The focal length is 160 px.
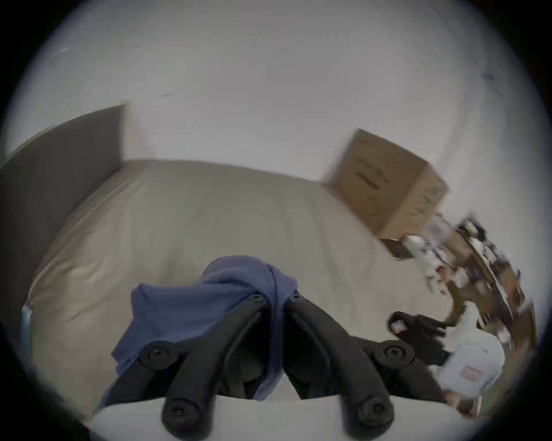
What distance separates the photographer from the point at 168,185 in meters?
0.616

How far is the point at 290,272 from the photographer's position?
0.466 metres

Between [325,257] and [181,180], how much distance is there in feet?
2.335

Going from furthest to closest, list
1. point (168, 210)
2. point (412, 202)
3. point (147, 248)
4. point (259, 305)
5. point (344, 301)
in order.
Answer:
point (412, 202), point (168, 210), point (344, 301), point (147, 248), point (259, 305)

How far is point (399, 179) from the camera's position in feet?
2.213

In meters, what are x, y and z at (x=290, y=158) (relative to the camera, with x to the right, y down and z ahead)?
(0.094, -0.408, 1.000)

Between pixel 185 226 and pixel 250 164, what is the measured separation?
2.115ft

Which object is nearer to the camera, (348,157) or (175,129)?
(175,129)

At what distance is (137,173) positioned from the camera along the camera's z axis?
2.040 feet

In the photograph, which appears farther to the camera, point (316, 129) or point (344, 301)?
point (316, 129)

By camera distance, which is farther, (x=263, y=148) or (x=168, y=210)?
(x=263, y=148)

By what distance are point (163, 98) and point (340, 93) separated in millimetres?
1037

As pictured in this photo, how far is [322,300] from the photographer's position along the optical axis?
0.415 m

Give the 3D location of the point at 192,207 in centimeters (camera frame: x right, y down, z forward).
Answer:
(-31.0, -5.1, 55.4)

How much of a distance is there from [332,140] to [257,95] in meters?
0.554

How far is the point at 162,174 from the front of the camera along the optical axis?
67.1cm

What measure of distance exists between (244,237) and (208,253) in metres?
0.133

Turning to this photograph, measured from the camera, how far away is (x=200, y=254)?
0.417 metres

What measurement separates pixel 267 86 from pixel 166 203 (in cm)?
77.6

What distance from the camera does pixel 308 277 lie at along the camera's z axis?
0.470 m

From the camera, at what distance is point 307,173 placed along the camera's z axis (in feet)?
3.593

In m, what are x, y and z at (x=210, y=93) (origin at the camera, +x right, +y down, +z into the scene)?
(-0.354, -0.685, 0.652)

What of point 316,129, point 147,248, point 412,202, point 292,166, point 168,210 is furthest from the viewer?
point 292,166
